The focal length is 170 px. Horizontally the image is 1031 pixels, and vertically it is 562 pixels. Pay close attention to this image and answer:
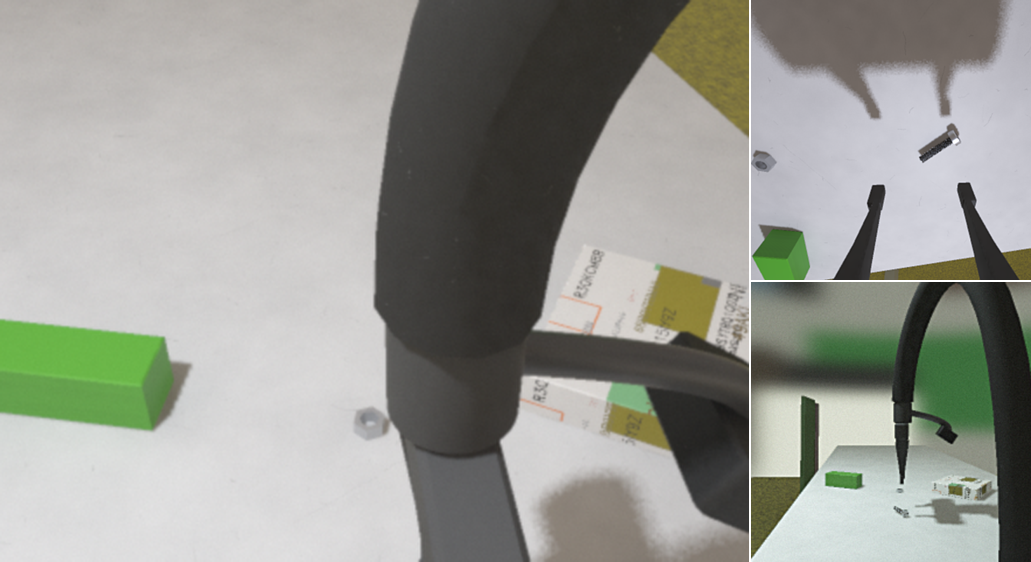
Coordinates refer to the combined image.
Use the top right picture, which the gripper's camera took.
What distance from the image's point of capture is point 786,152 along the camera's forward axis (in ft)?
0.642

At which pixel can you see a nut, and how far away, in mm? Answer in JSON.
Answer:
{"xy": [762, 165], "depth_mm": 202}

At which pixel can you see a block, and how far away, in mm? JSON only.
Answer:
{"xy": [782, 260], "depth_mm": 226}

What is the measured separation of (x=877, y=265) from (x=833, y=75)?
0.306 m

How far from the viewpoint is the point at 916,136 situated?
0.559 feet

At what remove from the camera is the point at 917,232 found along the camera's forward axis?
241 millimetres

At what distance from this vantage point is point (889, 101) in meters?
0.158

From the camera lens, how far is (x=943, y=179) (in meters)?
0.191

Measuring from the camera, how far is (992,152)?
16.8 centimetres

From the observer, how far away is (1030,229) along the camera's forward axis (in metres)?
0.218

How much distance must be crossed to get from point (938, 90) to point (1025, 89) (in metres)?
0.076

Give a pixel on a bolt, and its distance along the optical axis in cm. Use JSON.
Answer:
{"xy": [941, 146], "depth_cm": 16.0}

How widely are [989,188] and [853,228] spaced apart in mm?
194

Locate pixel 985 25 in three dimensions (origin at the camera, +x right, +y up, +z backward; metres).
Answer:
(0.070, 0.082, -0.124)

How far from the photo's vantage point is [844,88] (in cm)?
15.8

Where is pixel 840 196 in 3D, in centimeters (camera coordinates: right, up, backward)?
(-5.9, -6.9, -21.8)
